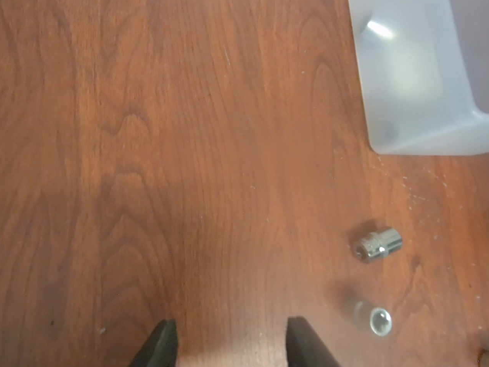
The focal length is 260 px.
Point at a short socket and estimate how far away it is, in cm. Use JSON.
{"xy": [379, 244], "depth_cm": 15.8}
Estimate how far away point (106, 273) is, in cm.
13.6
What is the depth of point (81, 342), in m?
0.128
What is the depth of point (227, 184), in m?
0.159
